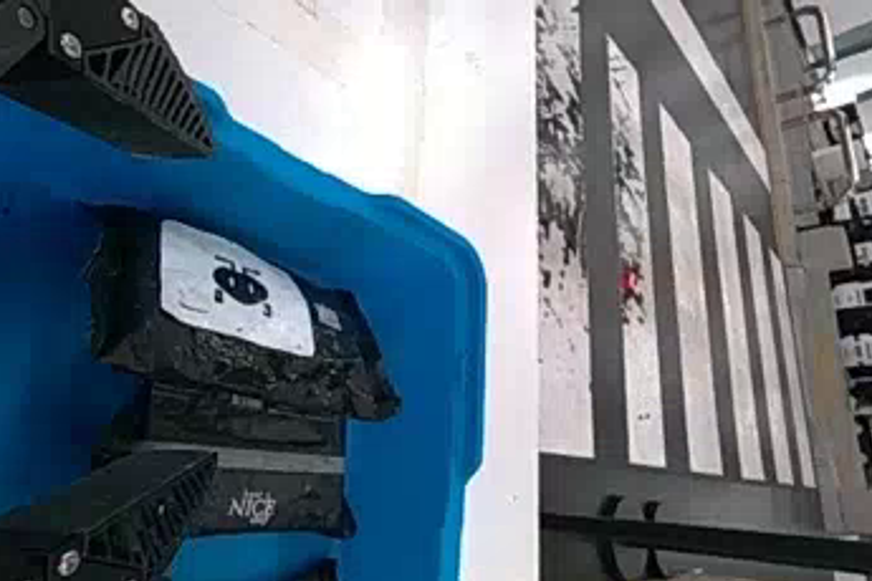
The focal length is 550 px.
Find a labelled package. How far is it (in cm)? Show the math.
Pixel: (236, 304)
Edge pixels: (86, 278), (380, 362)
Size in the image = sqrt((380 - 86)^2 + (362 - 278)^2) = 306 px
Actual size ≈ 12.9 cm
Depth = focal length * actual size / size in the image = 550 * 12.9 / 306 = 23.2 cm
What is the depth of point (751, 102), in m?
5.843
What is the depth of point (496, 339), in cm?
43.3
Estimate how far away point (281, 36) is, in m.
0.328
